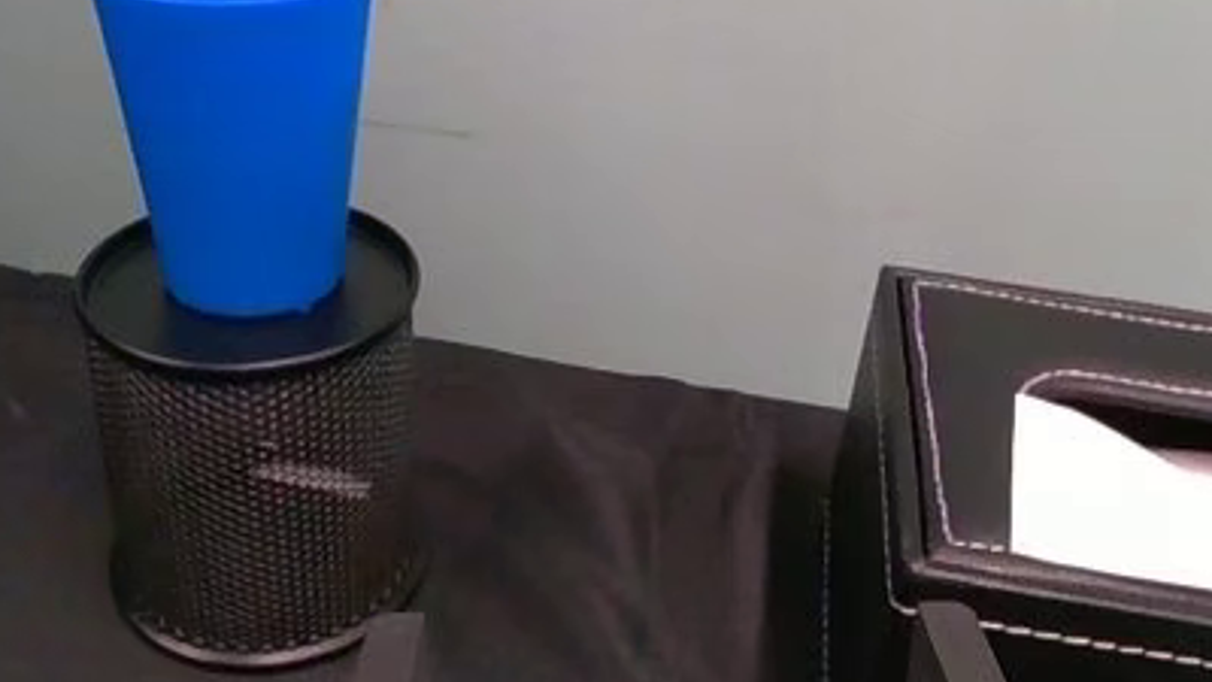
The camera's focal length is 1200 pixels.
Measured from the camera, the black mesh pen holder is 28 centimeters away.
